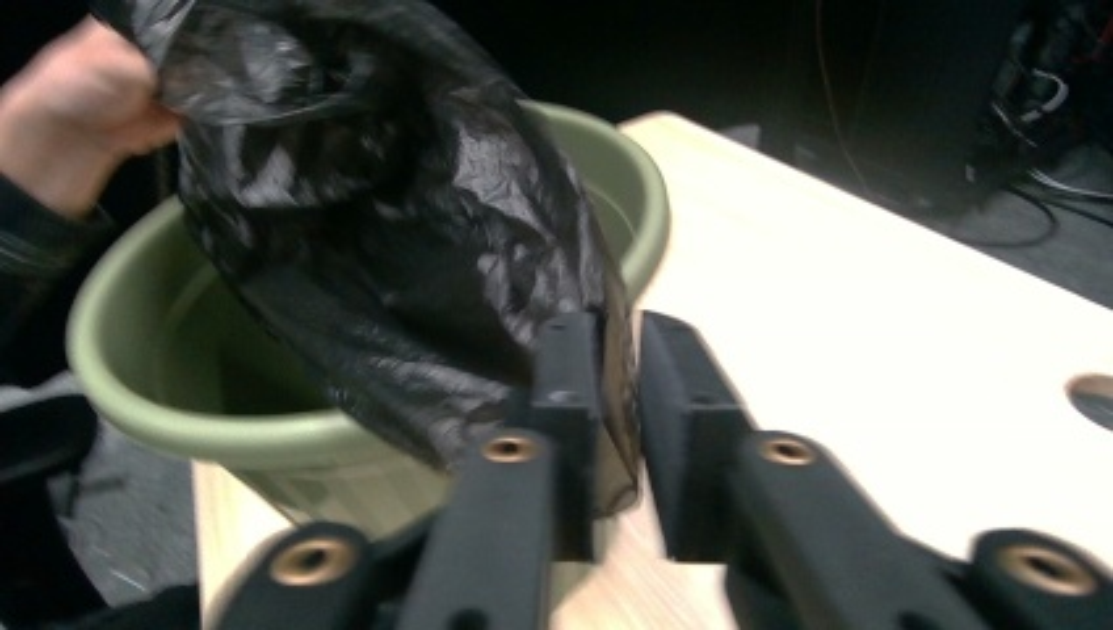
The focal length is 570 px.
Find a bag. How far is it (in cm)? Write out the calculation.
Location: (381, 224)
Edge pixels: (268, 326), (536, 124)
Size in pixels = √((536 - 268)² + (326 - 124)²) = 336 px
Real size ≈ 8.7 cm
Depth = focal length · real size / size in pixels = 570 · 8.7 / 336 = 14.8 cm
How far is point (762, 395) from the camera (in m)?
0.378
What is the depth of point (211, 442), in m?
0.158
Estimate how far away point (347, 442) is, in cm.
15.8
